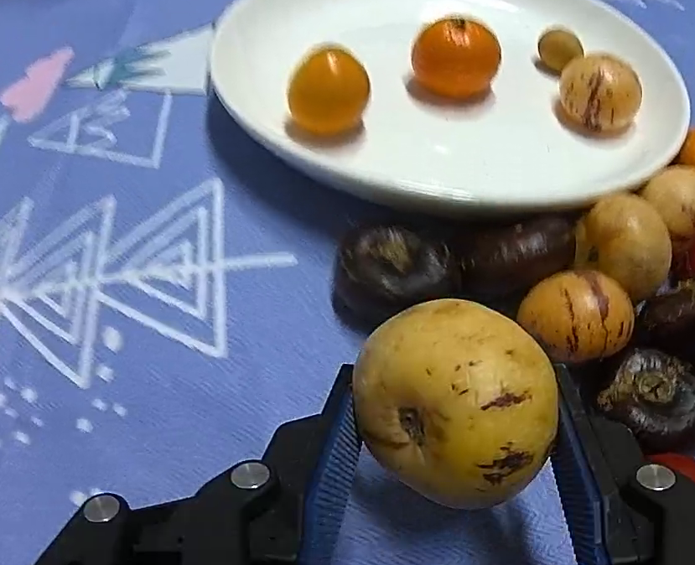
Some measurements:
1. Determine the distance from pixel (399, 543) to pixel (521, 246). Measure in mm.
103
2. How far is pixel (241, 40) from me, looking through this camera? Measure in mm.
253
3. So how far away from us is pixel (399, 543) in this picture? Measure in mm.
136
4. What distance is pixel (521, 246) from the camera at? Measure in mm.
163
5. Depth reading at pixel (589, 508)? Measure in mm.
71
